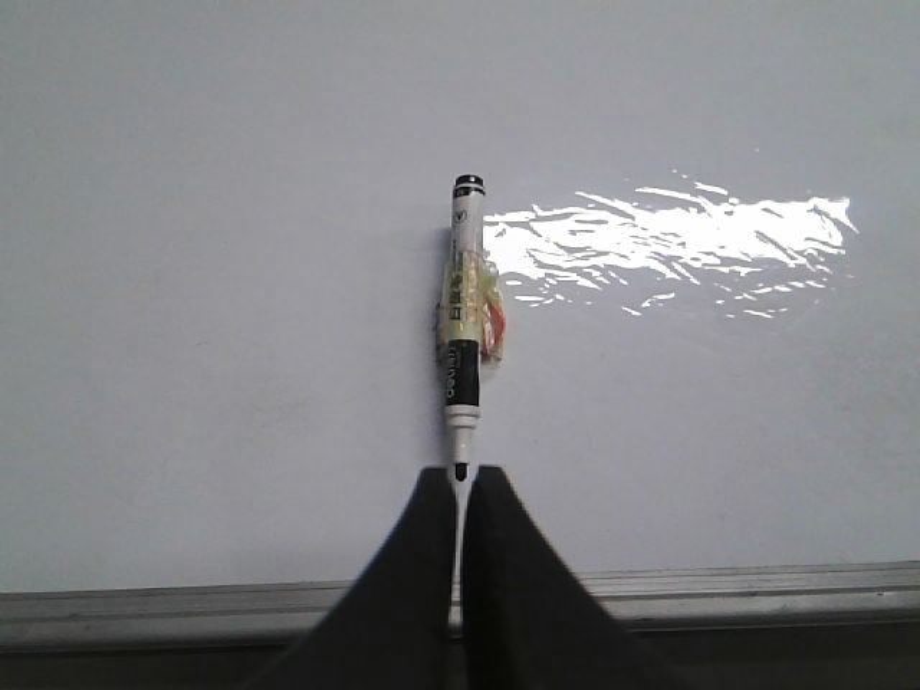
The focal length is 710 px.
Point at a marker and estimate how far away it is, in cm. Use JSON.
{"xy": [462, 301], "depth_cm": 29.9}
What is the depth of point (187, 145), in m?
0.36
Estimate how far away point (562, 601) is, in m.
0.08
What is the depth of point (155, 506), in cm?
28.9
